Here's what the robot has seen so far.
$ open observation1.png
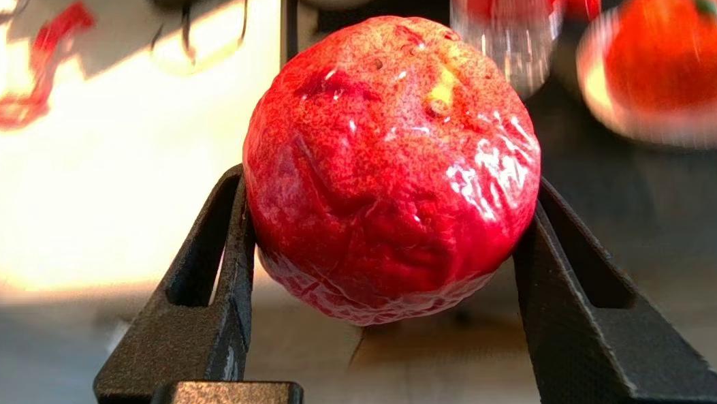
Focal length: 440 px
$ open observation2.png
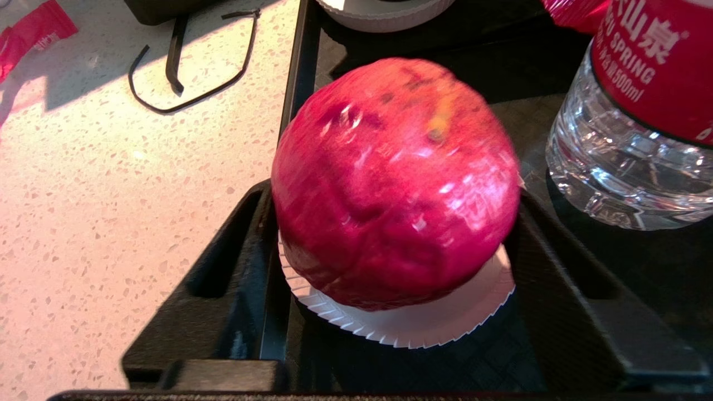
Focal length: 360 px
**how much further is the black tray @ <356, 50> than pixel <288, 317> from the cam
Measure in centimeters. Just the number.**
7.0

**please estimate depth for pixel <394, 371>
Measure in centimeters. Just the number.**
15.8

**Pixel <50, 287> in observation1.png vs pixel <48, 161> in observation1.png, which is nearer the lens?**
pixel <50, 287> in observation1.png

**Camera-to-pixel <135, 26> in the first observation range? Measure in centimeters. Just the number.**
43.8

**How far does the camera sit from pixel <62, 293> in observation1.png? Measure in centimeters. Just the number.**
30.5

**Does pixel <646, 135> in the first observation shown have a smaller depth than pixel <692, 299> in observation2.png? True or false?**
False

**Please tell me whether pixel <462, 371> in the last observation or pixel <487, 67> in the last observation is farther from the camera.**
pixel <487, 67> in the last observation

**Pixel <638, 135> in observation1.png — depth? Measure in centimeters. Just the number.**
29.9

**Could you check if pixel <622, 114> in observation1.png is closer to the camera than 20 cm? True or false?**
False

